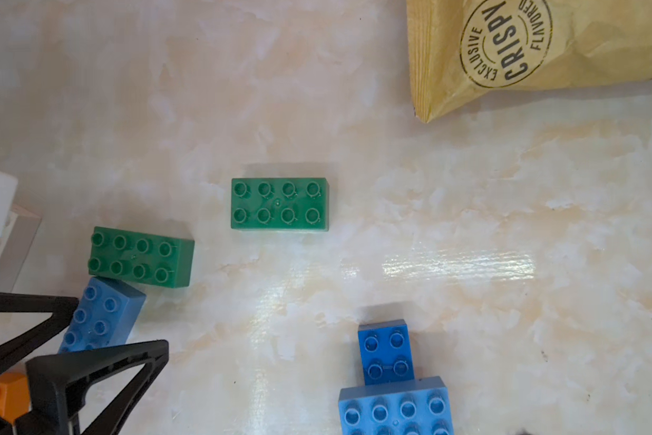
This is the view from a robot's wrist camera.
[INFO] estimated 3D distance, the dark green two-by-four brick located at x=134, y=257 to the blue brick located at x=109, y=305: 3.3 cm
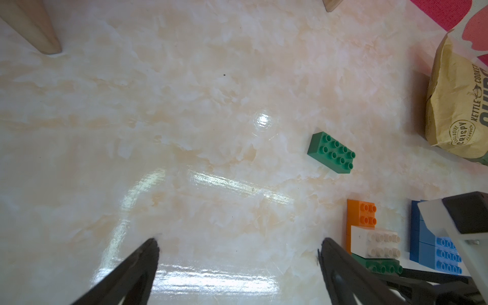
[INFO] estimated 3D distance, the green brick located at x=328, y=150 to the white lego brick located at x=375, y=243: 12.4 cm
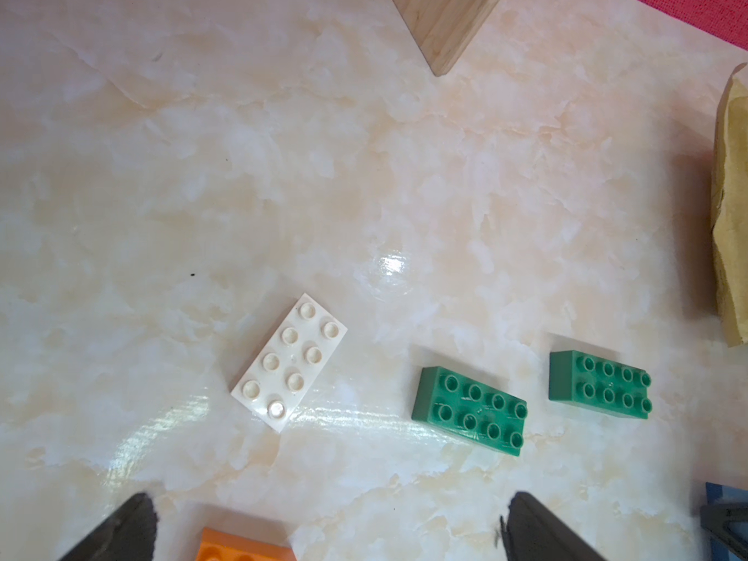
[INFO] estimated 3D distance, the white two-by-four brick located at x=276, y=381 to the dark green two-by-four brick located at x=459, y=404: 10.8 cm
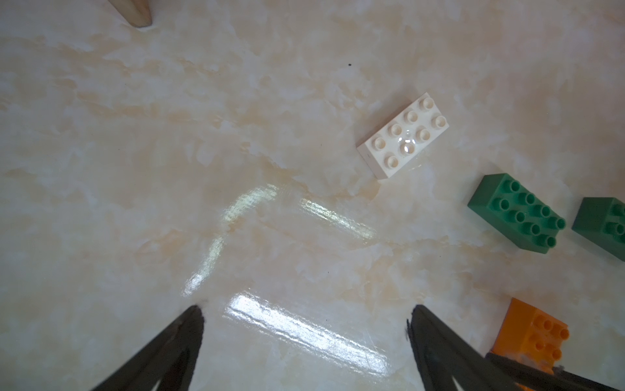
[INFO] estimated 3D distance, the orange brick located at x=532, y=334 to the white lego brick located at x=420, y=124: 18.1 cm
